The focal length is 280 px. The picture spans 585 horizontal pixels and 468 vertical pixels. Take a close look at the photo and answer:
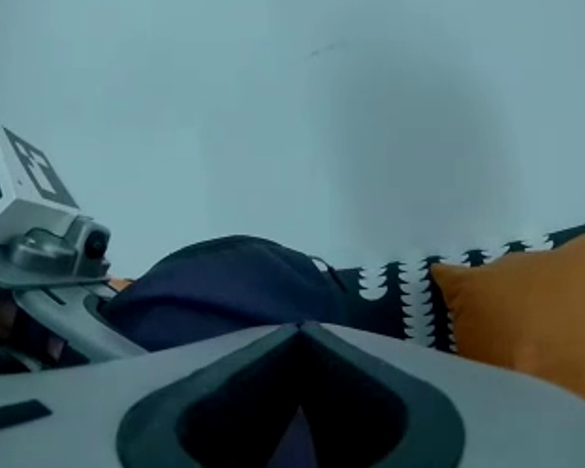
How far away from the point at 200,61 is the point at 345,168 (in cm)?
34.4

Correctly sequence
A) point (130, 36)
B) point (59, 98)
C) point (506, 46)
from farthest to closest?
point (59, 98) → point (130, 36) → point (506, 46)

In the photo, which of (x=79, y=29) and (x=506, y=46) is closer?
(x=506, y=46)

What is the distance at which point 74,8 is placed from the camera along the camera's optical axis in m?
0.52

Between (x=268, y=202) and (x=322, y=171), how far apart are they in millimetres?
122

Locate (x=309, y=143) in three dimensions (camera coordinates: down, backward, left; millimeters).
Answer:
(-151, -457, -28)

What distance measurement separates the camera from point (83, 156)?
68.9cm

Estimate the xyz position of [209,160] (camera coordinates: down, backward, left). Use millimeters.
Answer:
(-143, -539, 166)

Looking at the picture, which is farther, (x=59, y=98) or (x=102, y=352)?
(x=59, y=98)

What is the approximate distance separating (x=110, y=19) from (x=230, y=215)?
568mm

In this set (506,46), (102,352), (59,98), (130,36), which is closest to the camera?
(102,352)

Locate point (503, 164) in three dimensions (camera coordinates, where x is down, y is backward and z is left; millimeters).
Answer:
(-94, -356, -316)

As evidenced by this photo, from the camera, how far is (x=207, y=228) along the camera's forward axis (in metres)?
0.60

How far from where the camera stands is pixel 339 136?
0.43 m

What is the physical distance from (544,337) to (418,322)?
0.19 meters

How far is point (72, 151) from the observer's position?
702mm

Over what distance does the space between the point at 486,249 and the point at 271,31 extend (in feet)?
1.66

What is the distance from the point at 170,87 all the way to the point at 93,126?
0.31 m

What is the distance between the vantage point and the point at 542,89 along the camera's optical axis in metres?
0.29

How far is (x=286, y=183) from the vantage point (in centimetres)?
50.0

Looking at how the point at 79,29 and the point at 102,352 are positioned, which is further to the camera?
the point at 79,29

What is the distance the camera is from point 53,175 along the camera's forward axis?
0.490 feet

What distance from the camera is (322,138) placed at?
445 millimetres
